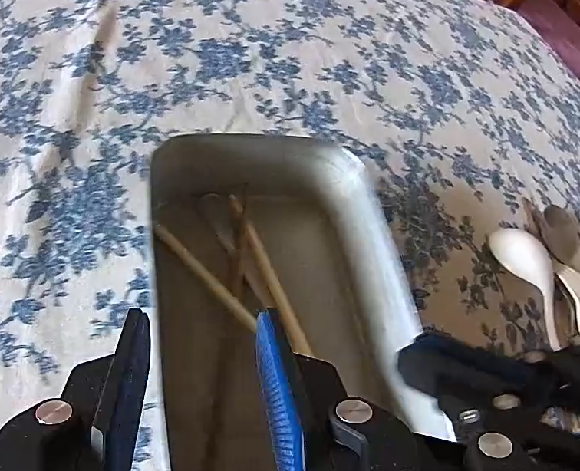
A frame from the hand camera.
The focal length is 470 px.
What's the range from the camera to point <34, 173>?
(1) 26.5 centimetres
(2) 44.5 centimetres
1
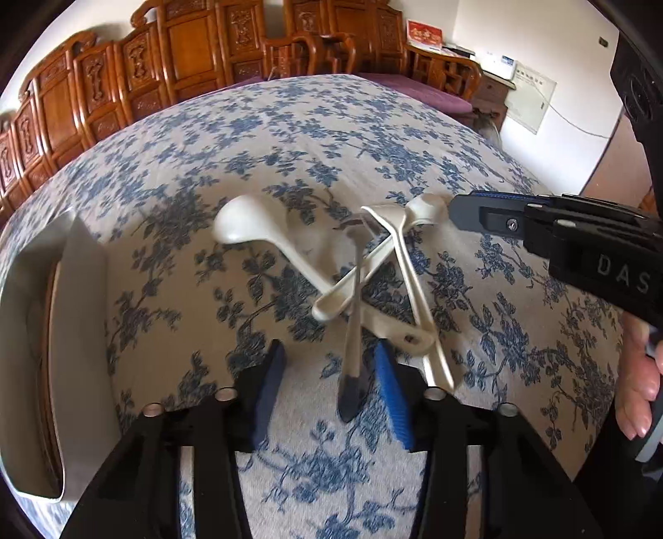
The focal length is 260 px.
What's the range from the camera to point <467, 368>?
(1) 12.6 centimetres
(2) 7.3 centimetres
1
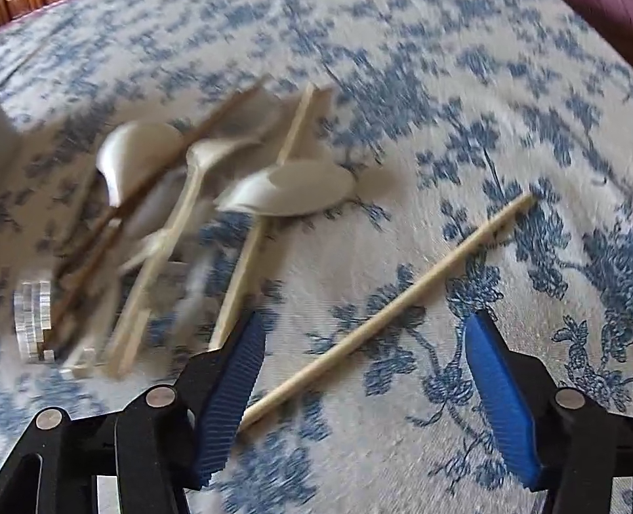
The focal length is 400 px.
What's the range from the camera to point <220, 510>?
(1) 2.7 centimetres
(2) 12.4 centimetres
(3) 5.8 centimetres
2
